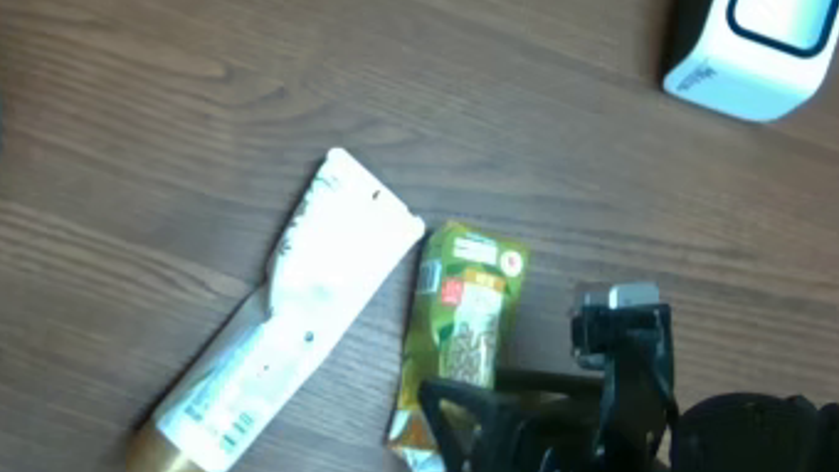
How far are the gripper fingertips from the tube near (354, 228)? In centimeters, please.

37.0

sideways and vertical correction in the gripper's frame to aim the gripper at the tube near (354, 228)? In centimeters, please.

left 0.8, down 16.5

